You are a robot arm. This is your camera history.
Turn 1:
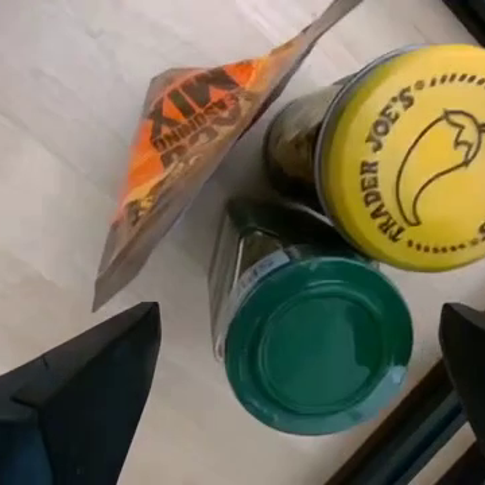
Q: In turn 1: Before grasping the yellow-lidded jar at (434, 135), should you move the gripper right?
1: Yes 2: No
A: 1
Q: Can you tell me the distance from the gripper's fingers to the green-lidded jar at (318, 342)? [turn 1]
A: 1.4cm
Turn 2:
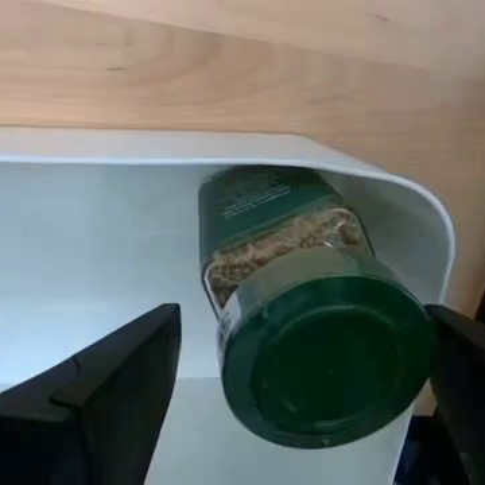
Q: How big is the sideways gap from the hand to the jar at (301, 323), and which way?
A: left 0.2cm
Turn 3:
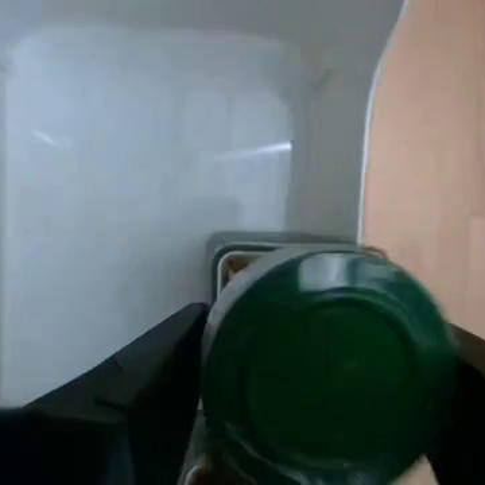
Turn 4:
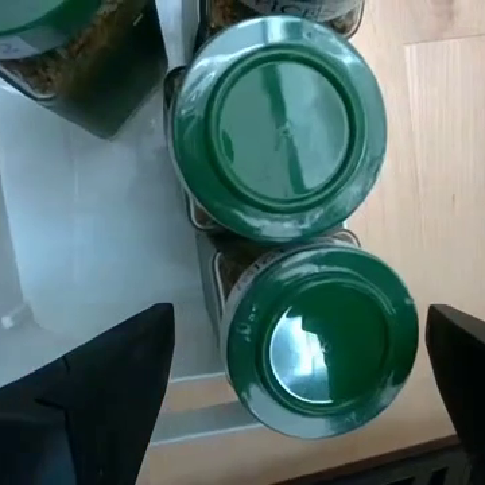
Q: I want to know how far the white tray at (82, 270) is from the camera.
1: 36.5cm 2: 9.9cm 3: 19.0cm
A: 3
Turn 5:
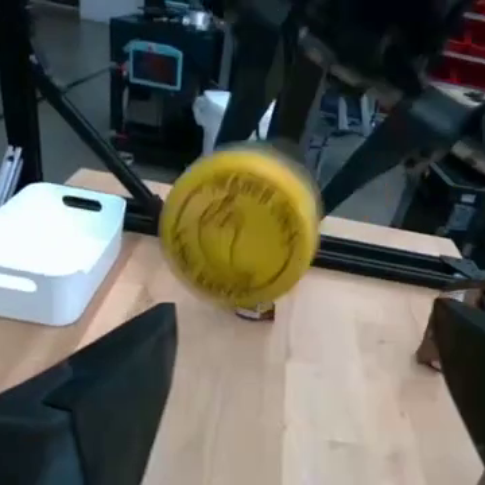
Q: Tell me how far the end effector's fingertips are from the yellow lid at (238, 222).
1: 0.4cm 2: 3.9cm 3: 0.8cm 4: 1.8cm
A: 2
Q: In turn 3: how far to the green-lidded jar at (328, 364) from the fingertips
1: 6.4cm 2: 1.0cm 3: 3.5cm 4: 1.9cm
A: 3
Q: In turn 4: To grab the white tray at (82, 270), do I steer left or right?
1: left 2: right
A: 1
